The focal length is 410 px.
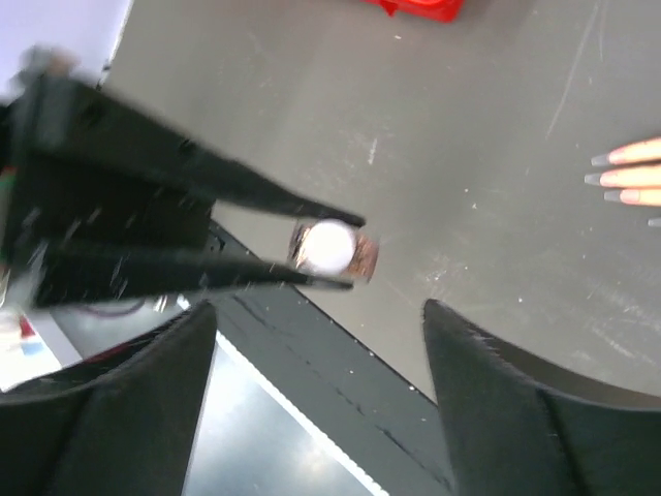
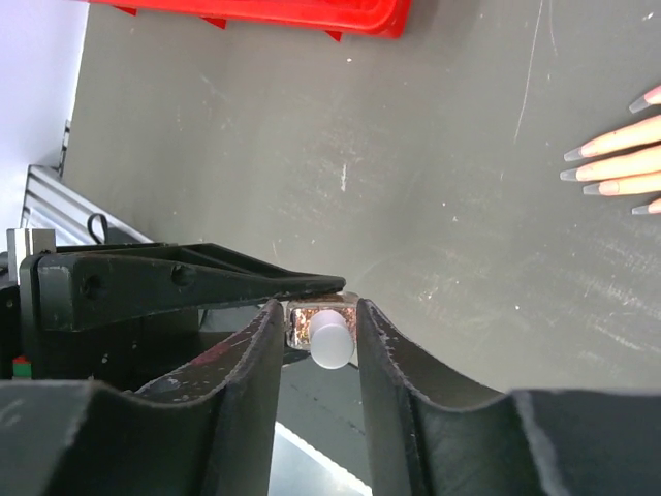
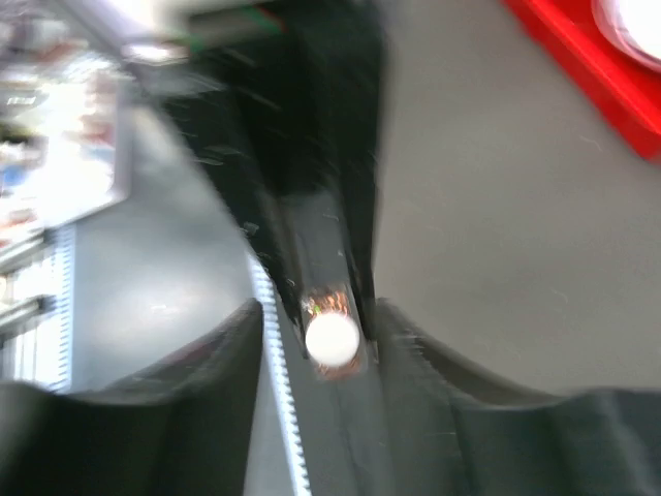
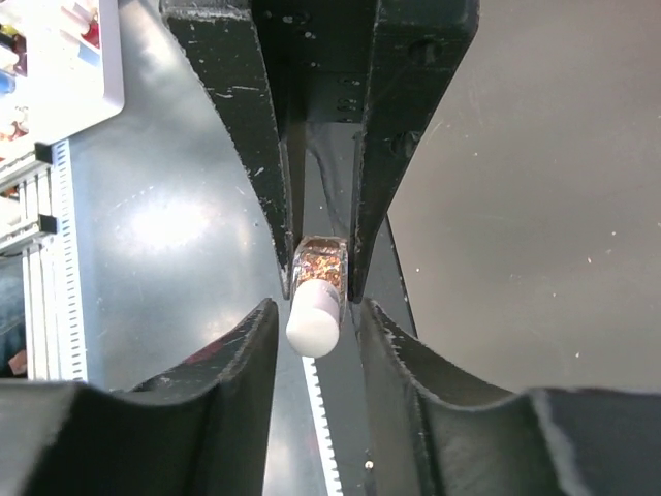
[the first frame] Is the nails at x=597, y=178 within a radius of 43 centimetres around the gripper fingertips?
Yes
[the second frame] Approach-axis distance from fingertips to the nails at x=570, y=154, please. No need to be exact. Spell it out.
Nineteen centimetres
